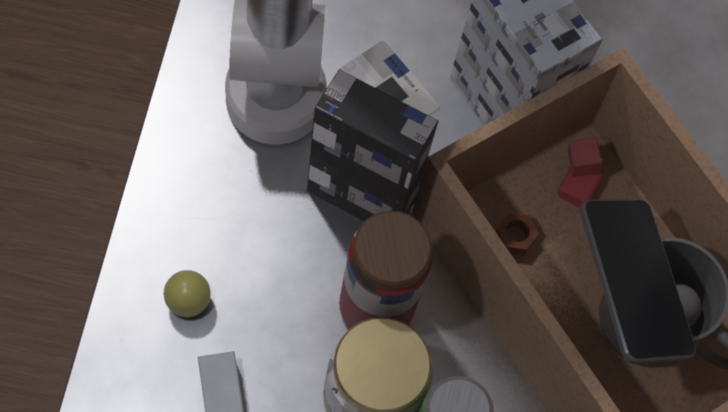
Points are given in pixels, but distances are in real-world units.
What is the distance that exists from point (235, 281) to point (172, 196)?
0.315ft

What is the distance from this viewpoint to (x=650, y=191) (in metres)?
1.235

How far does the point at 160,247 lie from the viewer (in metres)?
1.200

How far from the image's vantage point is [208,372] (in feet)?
3.719

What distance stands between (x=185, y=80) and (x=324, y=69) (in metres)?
0.128

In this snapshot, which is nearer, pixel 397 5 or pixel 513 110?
pixel 513 110

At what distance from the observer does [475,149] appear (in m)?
1.138

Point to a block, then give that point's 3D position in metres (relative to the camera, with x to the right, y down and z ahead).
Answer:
[585,157], at (0.194, -0.043, 1.209)

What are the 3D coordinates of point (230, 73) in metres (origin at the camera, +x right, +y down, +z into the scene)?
(-0.110, -0.110, 1.139)

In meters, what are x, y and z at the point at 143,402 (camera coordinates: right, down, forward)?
(-0.183, 0.163, 1.149)

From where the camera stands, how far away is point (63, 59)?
226.7 cm

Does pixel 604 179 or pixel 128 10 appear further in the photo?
pixel 128 10

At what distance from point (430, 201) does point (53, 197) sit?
114.6 centimetres

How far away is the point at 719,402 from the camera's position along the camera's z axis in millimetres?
1183

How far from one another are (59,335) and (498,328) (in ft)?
3.570

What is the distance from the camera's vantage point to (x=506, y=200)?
48.72 inches

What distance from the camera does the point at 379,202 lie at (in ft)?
3.829

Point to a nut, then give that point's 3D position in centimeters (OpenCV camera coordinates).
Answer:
[520,223], at (13.9, 1.6, 121.9)

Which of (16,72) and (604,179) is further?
(16,72)
